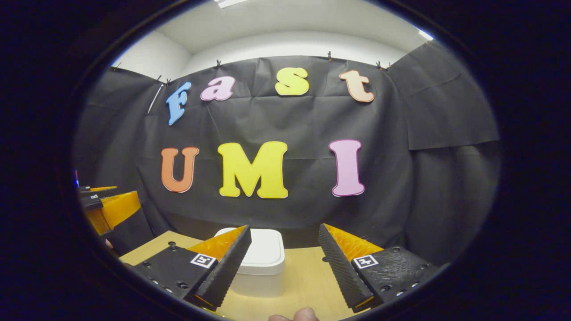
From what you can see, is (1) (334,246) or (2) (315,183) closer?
(1) (334,246)

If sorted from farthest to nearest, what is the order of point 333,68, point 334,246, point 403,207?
1. point 333,68
2. point 403,207
3. point 334,246

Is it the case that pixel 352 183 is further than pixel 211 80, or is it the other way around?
pixel 211 80

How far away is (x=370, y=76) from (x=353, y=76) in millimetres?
151

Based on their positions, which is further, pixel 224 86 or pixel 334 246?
pixel 224 86

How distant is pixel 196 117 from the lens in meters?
0.68

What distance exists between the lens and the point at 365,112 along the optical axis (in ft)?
2.05

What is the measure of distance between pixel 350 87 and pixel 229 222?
1.06 meters

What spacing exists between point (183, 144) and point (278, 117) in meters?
0.57

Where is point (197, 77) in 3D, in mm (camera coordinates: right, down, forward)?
(-691, -776, 714)

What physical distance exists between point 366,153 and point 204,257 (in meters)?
0.72

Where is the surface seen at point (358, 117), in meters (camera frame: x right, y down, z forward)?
(0.369, -0.285, 0.631)

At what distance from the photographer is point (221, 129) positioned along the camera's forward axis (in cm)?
67.9

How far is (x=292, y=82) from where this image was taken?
69.2cm

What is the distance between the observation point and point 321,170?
641 mm

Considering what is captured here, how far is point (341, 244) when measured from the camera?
98mm

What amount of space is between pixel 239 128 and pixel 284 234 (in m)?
0.65

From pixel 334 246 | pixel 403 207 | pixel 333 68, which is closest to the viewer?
pixel 334 246

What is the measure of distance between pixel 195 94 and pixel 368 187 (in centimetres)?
123.1

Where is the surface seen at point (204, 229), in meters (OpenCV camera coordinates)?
(-0.459, 0.401, 0.621)

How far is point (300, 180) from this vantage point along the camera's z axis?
25.58 inches

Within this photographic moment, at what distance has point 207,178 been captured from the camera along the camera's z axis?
0.65 meters

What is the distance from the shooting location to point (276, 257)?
0.936ft
